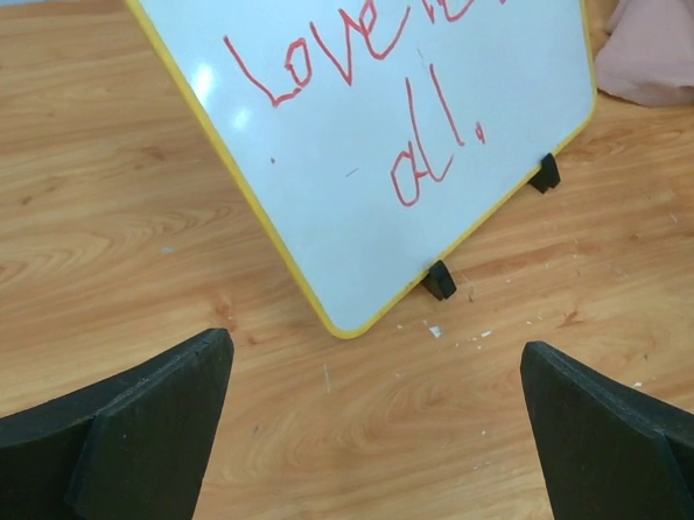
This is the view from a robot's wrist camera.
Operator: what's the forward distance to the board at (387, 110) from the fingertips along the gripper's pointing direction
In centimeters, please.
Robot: 22.1 centimeters
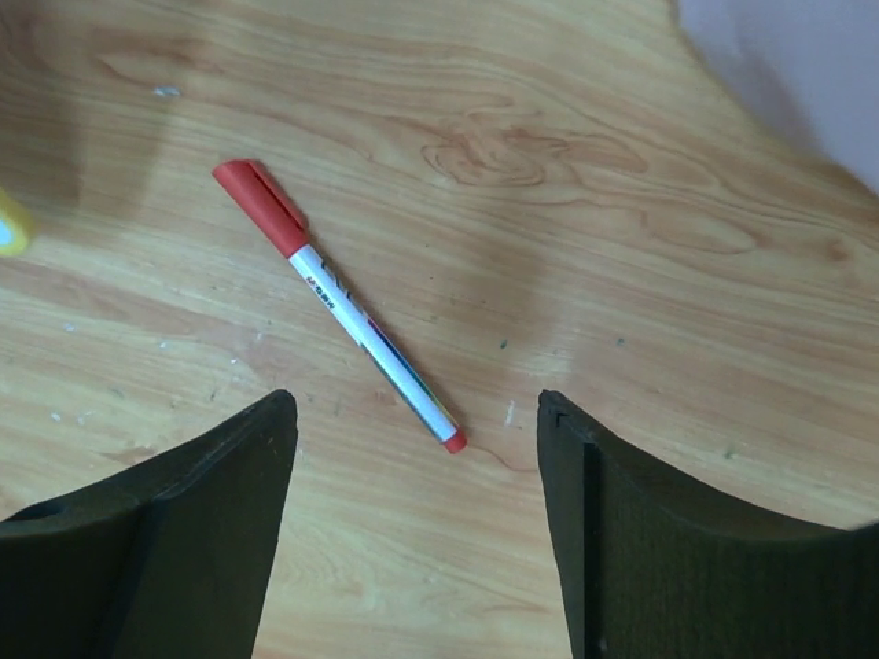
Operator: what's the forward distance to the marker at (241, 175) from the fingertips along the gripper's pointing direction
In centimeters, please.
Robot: 9.9 centimeters
